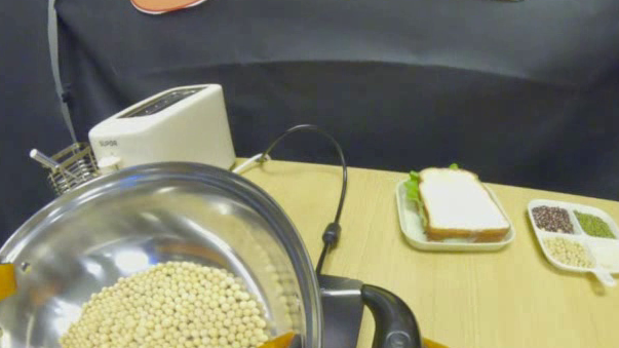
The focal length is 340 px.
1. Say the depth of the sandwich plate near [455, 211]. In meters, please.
0.379 meters.
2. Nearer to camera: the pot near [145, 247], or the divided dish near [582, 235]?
Looks like the pot.
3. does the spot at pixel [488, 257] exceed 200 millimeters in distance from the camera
yep
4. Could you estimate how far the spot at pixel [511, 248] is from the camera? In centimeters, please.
The camera is 34.9 centimeters from the spot at pixel [511, 248].
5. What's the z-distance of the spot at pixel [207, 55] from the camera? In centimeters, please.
Approximately 62.0 centimeters.
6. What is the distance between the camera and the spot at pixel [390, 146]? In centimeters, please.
Close to 64.7 centimeters.
